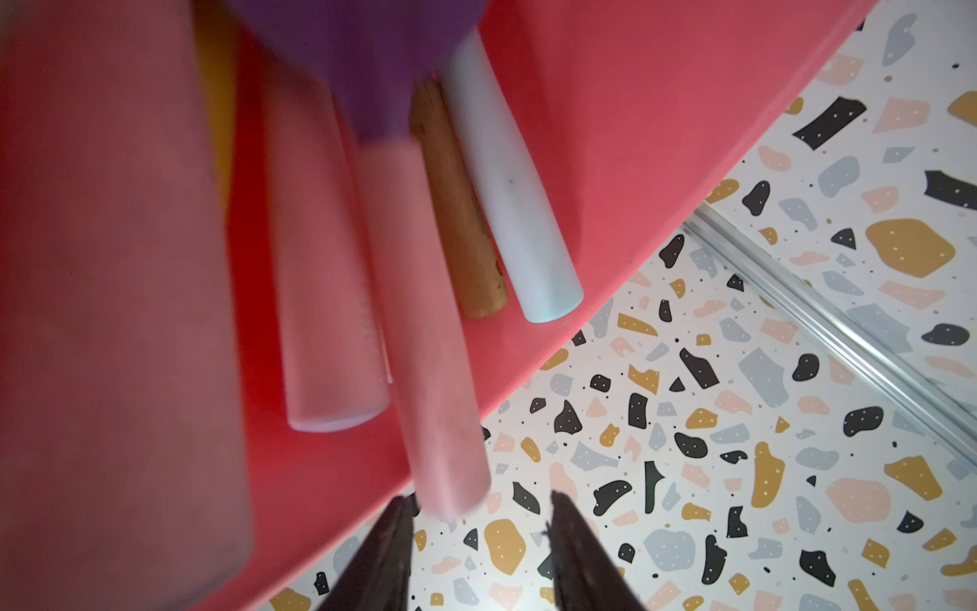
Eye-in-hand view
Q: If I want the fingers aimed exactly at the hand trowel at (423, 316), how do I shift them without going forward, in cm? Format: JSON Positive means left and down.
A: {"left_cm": 1.5, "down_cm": -5.0}
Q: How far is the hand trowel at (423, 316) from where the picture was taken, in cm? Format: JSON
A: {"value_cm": 8.6}
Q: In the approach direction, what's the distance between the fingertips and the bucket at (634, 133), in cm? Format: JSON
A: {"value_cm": 8.2}
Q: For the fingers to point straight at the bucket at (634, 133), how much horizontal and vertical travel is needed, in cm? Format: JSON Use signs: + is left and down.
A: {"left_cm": -5.7, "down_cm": -8.8}
